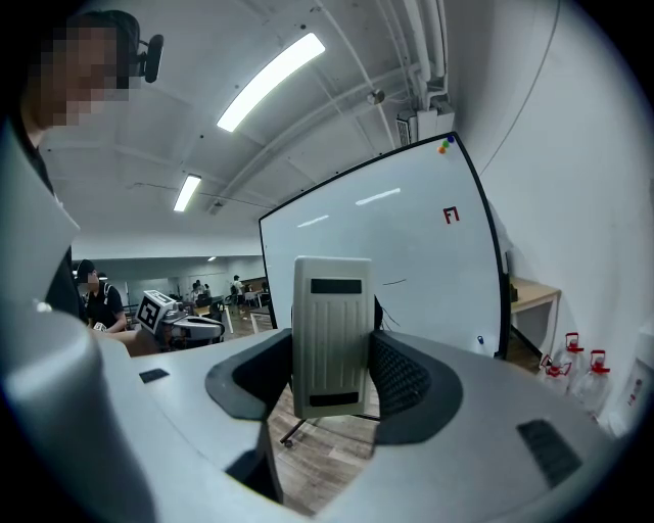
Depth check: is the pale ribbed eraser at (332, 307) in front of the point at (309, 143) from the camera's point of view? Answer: yes
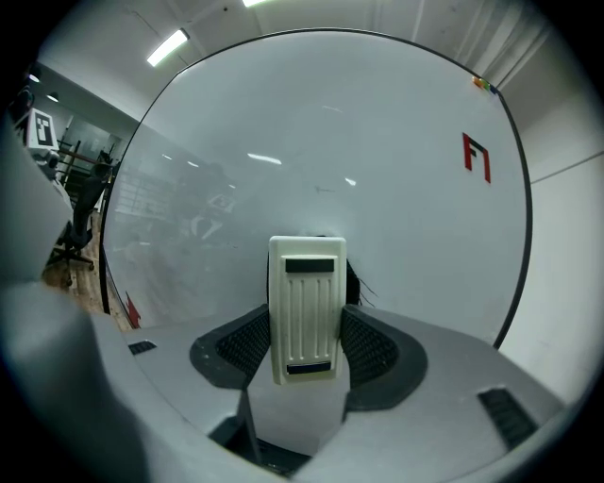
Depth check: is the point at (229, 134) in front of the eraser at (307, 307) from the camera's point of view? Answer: no
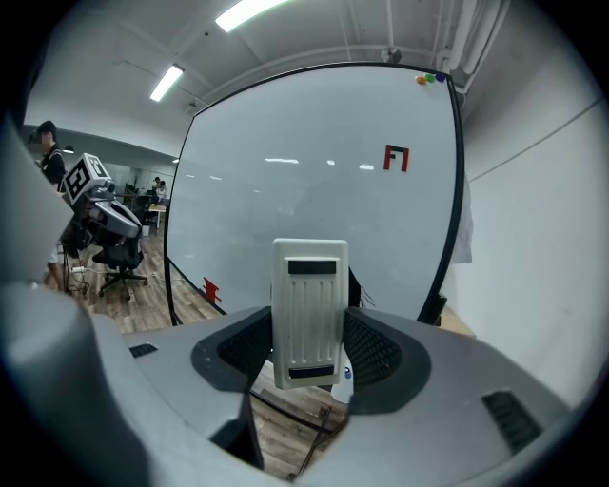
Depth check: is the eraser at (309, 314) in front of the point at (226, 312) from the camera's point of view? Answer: yes
